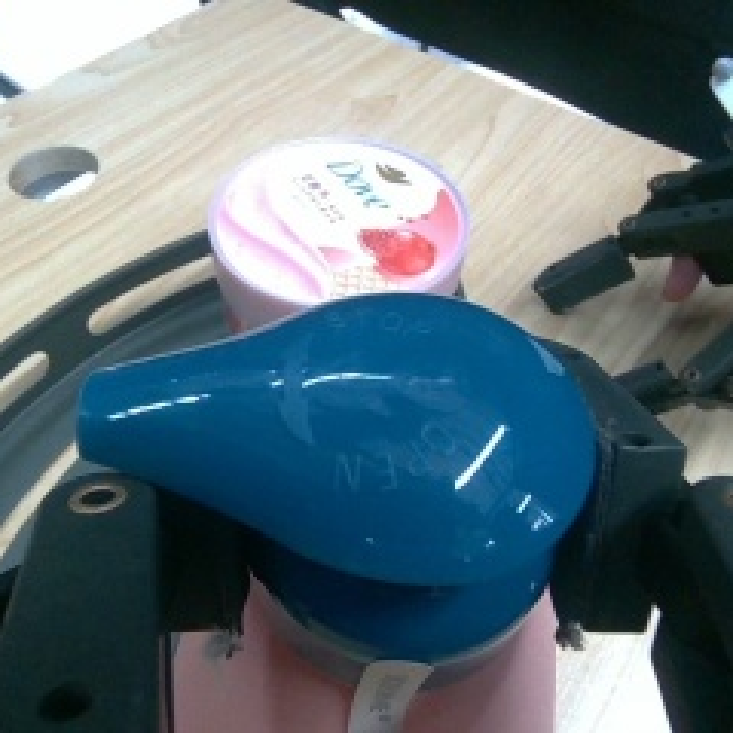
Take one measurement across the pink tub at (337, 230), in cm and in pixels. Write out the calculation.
True span ≈ 9.5 cm
Opposite edges: (213, 245), (463, 202)
Span in the image = √((463 − 213)² + (245 − 202)²) = 254 px
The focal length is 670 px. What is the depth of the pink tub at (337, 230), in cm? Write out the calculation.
Depth = focal length × true span / span in the image = 670 × 9.5 / 254 = 25.1 cm
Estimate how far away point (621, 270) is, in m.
0.291
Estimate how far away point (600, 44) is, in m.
1.097
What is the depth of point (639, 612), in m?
0.080
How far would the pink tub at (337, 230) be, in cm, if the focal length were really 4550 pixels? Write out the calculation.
Depth = focal length × true span / span in the image = 4550 × 9.5 / 254 = 170.2 cm
